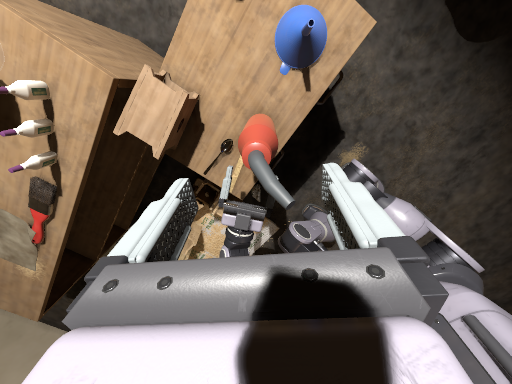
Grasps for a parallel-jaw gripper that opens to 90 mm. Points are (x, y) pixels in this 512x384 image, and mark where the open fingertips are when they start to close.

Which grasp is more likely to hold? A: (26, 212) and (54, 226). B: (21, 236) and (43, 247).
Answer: A

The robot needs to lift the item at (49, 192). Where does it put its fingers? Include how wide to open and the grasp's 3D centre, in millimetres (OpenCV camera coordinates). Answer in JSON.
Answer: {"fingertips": [[25, 193], [59, 210]], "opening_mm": 82, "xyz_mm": [-543, 25, 526]}

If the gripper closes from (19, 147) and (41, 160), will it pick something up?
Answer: No

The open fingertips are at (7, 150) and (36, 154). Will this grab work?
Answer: No

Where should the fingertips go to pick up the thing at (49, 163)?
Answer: [[24, 155], [32, 175]]

